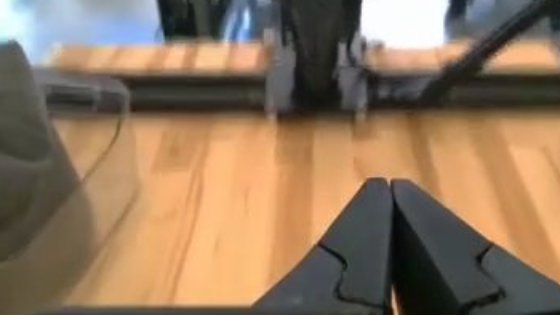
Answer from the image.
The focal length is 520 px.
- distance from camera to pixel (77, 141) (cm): 63.6
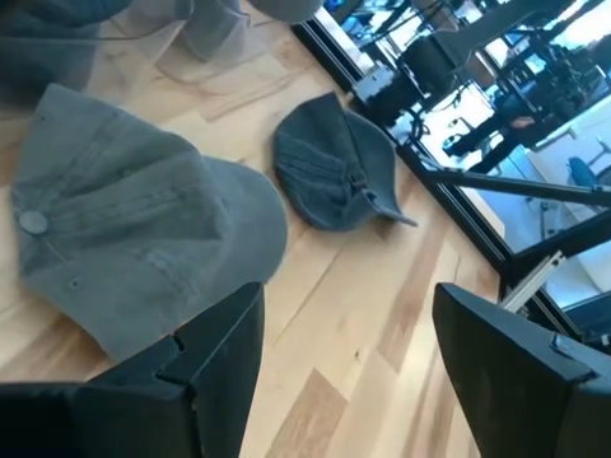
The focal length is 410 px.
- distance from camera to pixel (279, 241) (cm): 39.4
